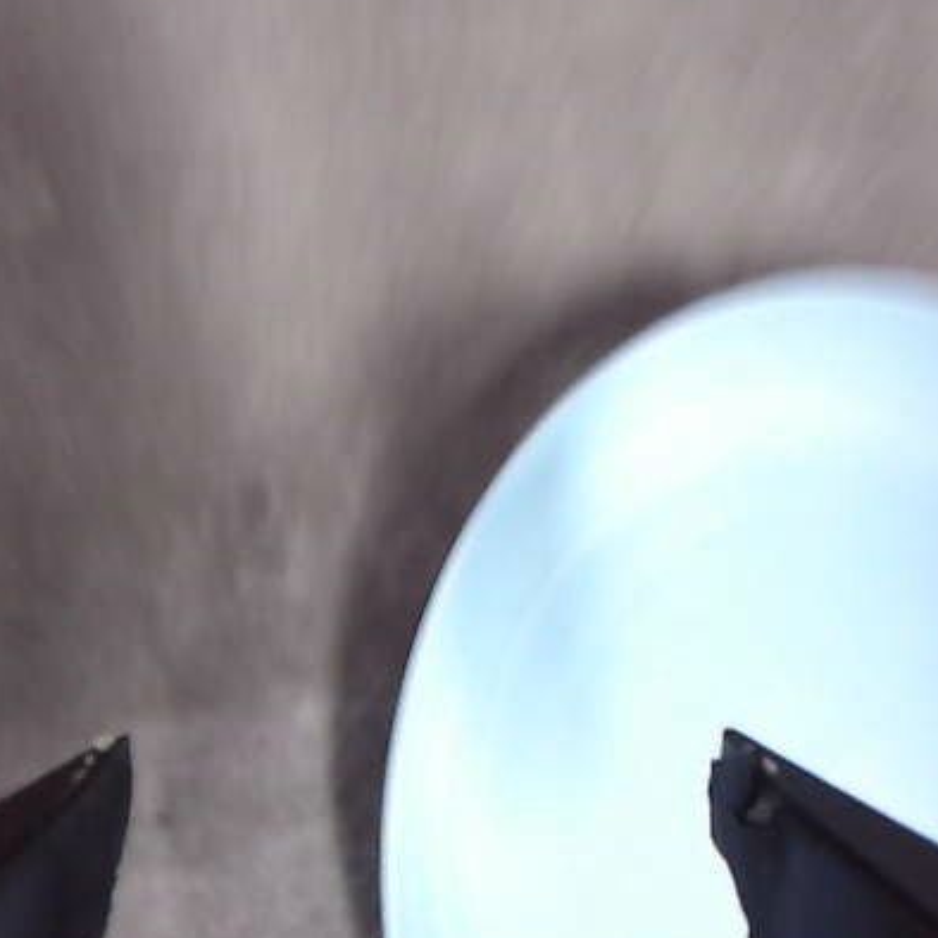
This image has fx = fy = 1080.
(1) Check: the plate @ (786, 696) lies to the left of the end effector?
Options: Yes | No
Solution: No
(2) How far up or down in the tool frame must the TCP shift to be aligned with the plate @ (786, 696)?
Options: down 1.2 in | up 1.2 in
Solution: down 1.2 in
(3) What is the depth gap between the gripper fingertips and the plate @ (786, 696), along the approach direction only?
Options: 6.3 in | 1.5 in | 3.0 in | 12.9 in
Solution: 3.0 in
